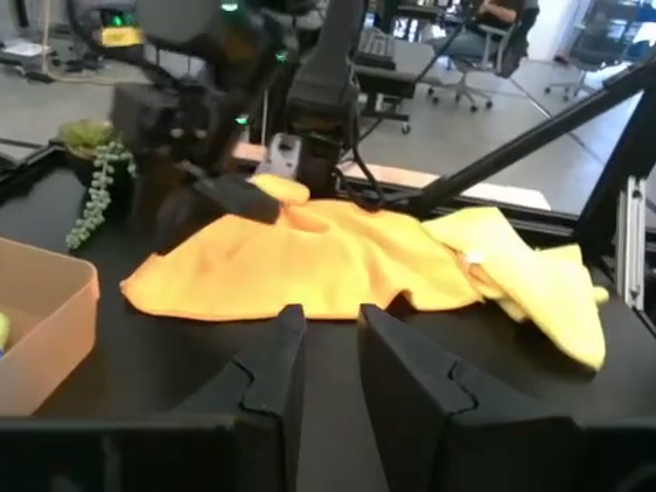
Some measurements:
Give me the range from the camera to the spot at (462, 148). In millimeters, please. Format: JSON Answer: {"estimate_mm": 3448}
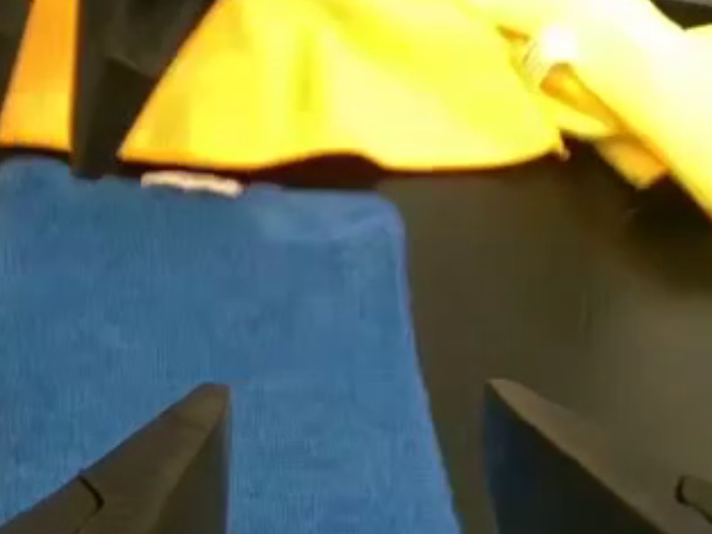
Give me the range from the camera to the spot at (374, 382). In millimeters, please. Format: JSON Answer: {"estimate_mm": 233}
